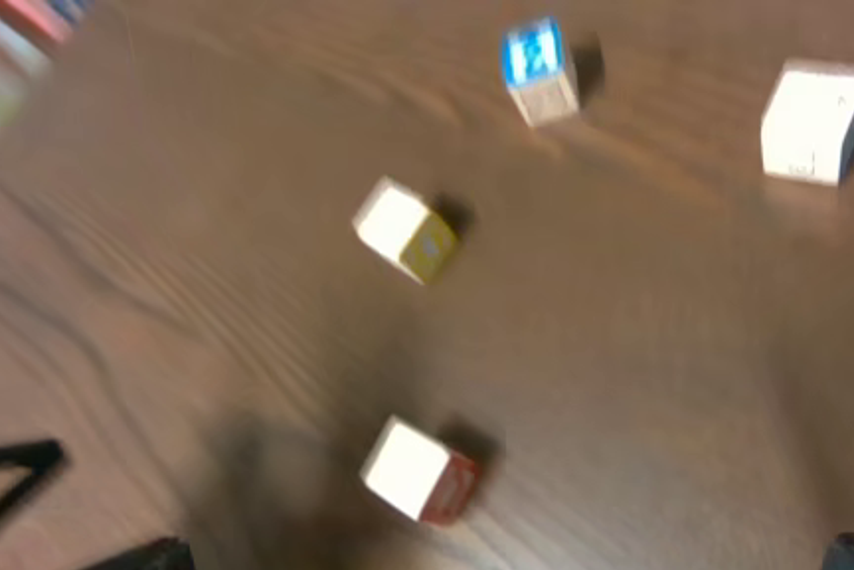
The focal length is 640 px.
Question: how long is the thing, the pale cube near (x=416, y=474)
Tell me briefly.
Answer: Looks like 44 millimeters.

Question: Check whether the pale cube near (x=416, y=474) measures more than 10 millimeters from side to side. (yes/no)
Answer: Yes

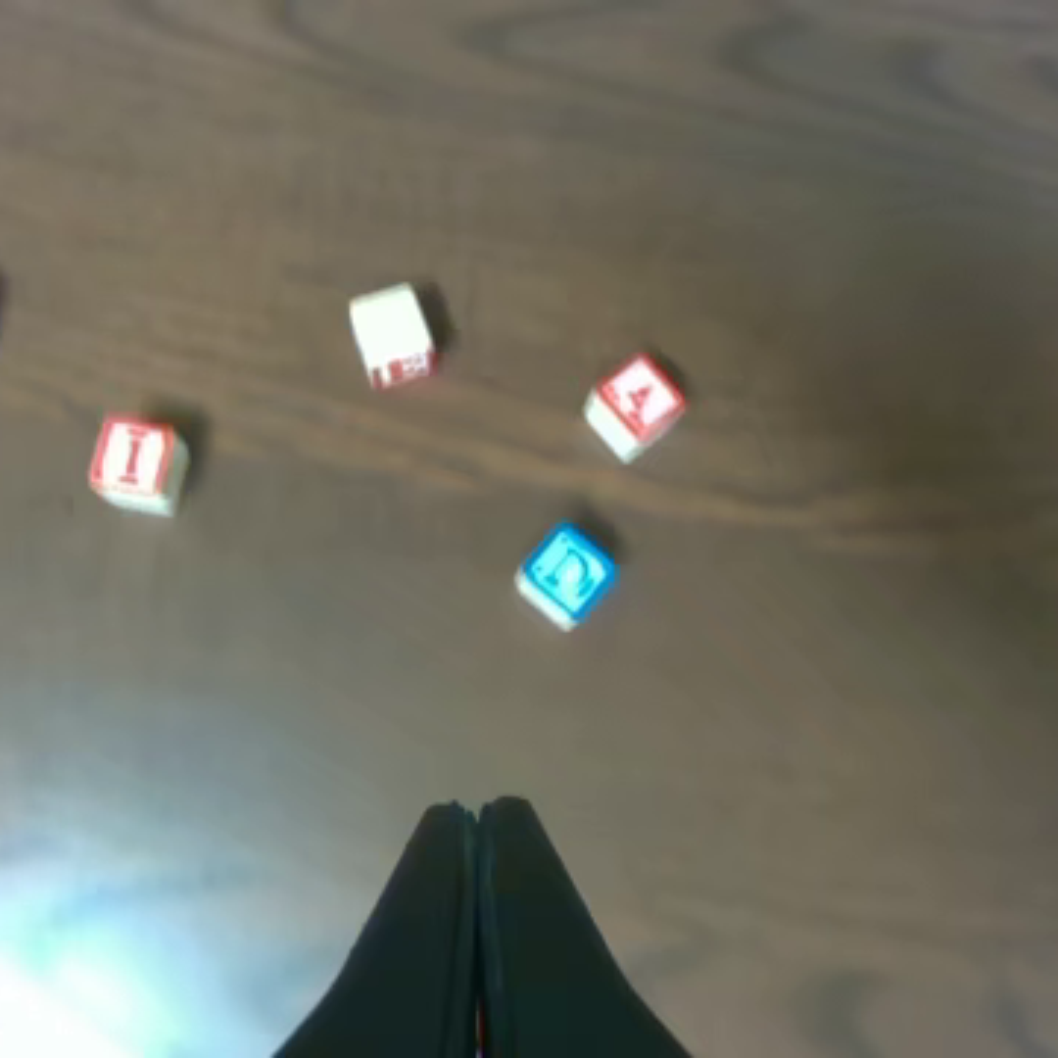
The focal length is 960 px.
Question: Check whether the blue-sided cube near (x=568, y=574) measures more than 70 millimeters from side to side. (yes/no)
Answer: No

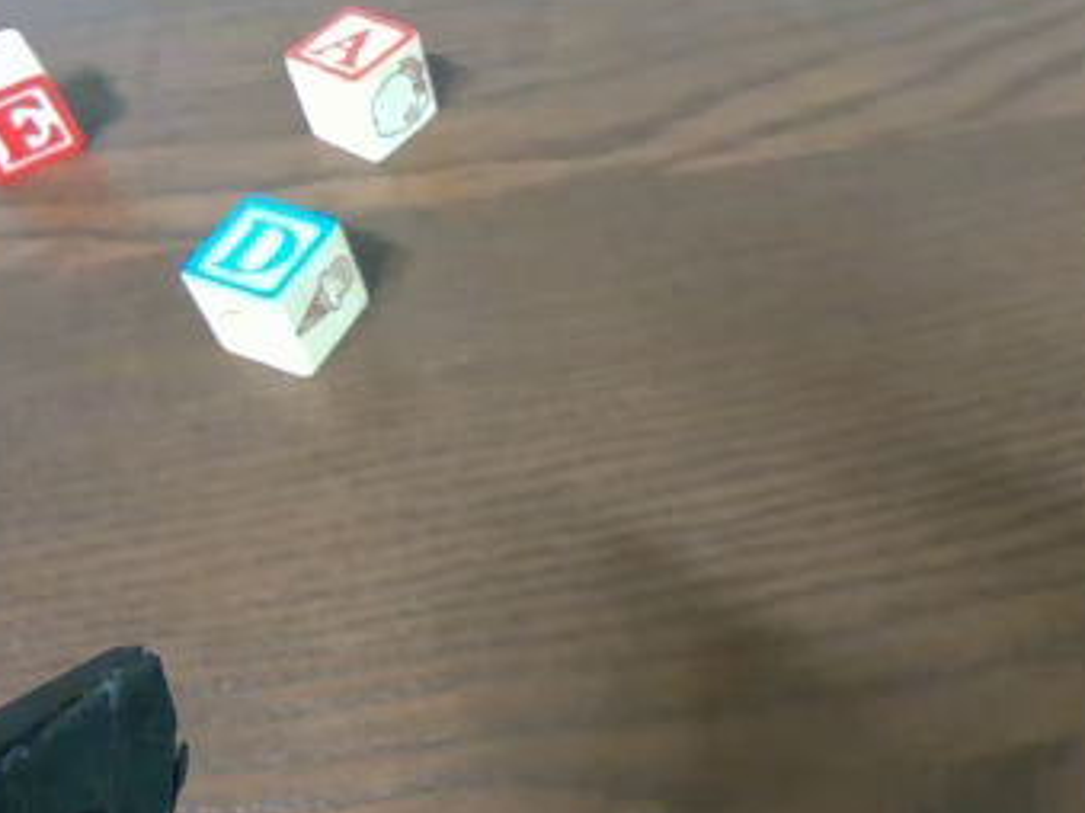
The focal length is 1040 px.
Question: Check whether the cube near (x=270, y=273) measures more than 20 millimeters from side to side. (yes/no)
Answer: Yes

